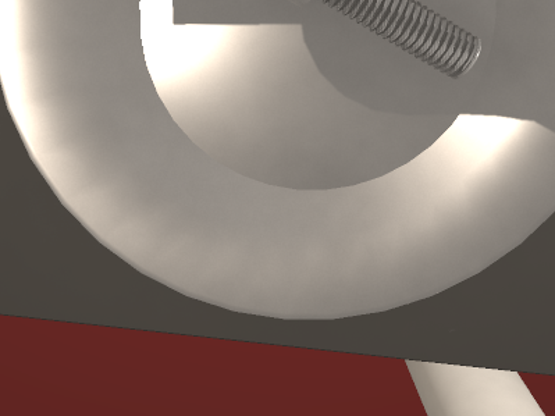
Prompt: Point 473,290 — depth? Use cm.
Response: Around 35.2cm.

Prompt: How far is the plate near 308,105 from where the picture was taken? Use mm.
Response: Around 305mm.

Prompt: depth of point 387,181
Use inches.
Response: Around 12.6in.

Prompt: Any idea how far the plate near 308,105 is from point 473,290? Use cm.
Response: Around 12.8cm.

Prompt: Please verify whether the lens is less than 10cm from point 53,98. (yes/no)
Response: No.

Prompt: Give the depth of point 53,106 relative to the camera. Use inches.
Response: Around 11.1in.

